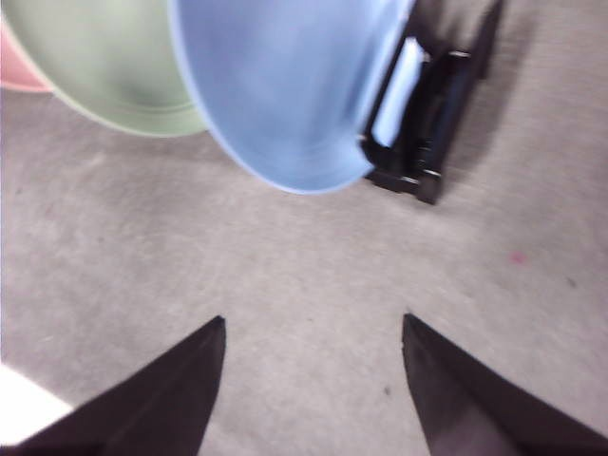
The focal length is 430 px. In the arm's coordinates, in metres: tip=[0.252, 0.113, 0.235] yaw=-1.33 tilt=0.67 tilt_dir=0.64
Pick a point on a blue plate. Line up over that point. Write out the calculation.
Blue plate: pixel (285, 86)
Spot straight below the gripper: (392, 330)
Gap right in the picture: about -0.054 m
Gap up in the picture: about 0.153 m
Picture right, in the arm's axes = (cos(yaw), sin(yaw)) = (cos(-1.33), sin(-1.33)) = (0.238, -0.971)
Picture up, in the arm's axes = (-sin(yaw), cos(yaw)) = (0.971, 0.238)
Move = gap right * picture right + gap up * picture up = -0.054 * (0.238, -0.971) + 0.153 * (0.971, 0.238) = (0.136, 0.089) m
Goal = tip + move = (0.252, 0.113) + (0.136, 0.089) = (0.388, 0.202) m
Distance to move = sqrt(0.136^2 + 0.089^2) = 0.163 m
Already lined up (within 0.02 m)? 0.163 >= 0.02, so no
